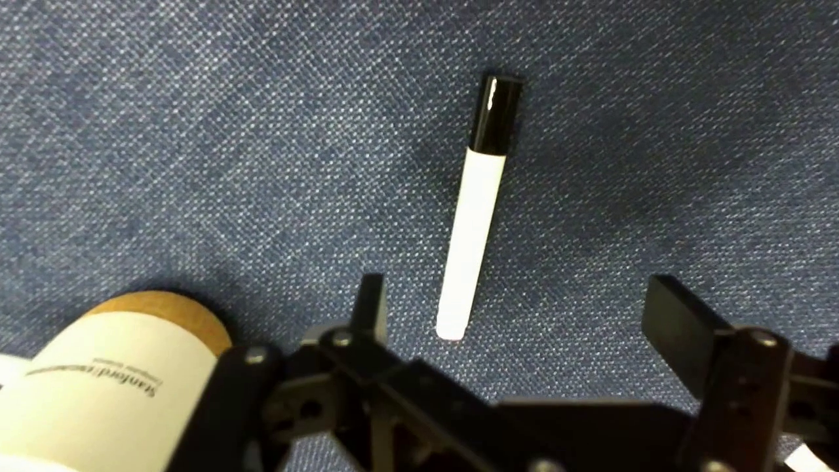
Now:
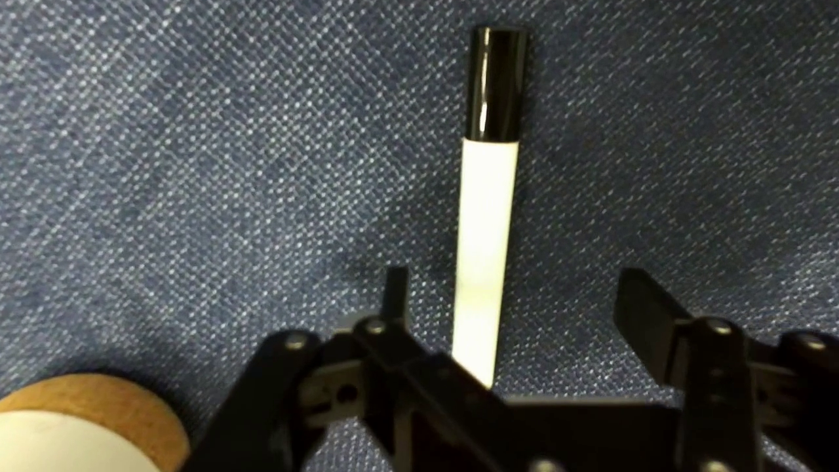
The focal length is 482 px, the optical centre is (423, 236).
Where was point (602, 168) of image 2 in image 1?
[563, 178]
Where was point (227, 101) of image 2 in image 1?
[300, 101]
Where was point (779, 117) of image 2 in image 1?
[688, 155]
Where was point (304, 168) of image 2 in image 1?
[349, 155]
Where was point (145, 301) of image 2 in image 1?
[216, 241]
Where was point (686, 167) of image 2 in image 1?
[621, 183]
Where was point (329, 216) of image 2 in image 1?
[362, 191]
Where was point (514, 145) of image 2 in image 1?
[502, 157]
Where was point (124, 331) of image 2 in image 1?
[195, 262]
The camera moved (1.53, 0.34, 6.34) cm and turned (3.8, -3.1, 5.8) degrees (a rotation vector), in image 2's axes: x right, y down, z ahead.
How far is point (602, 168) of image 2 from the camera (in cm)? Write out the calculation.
Match in image 1: (563, 178)
Lens distortion: small
With the camera's turn undone = (563, 178) rotated by (-3.8, 3.1, -5.8) degrees = (586, 194)
Parallax in y = 194 − 168 = 26 px
Pixels from centre = 194 − 236 = -42 px
Depth = (focal length × move down − pixels from centre × move ahead) ÷ parallax = (482 × 0.34 − (-42) × 6.34) ÷ 26 = (163.88 − (-266.28)) ÷ 26 = 430.16 ÷ 26 = 16.5 cm
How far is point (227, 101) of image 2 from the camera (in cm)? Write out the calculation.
Match in image 1: (300, 101)
Lens distortion: small
With the camera's turn undone = (300, 101) rotated by (-3.8, 3.1, -5.8) degrees = (318, 148)
Parallax in x = 318 − 227 = 91 px
Pixels from centre = 318 − 423 = -105 px
Depth = (focal length × move right − pixels from centre × move ahead) ÷ parallax = (482 × 1.53 − (-105) × 6.34) ÷ 91 = (737.46 − (-665.7)) ÷ 91 = 1403.16 ÷ 91 = 15.4 cm
